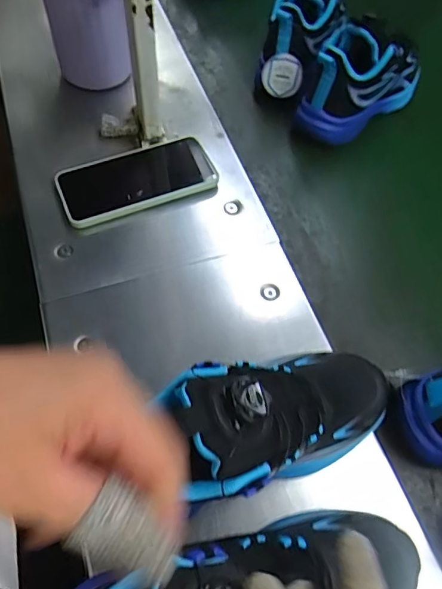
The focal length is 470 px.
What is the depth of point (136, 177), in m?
0.49
